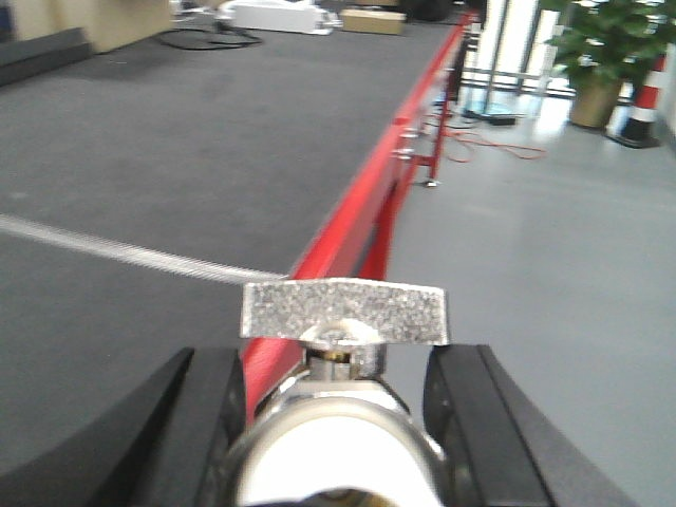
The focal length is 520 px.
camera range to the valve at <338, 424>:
3.7 inches
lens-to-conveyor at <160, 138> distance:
38.1 inches
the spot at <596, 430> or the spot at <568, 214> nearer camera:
the spot at <596, 430>
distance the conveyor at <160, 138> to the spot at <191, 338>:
22.3 inches
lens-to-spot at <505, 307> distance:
103.9 inches
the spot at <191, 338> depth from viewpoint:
19.7 inches
